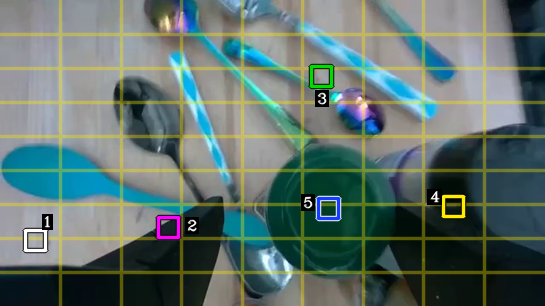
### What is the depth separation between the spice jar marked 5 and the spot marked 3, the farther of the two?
12.0 cm.

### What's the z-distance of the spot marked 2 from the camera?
7.7 cm.

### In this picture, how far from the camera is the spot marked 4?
9.5 cm.

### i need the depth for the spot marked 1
18.2 cm.

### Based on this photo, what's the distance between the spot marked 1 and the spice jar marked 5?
20.4 cm.

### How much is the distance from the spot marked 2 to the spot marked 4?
9.3 cm.

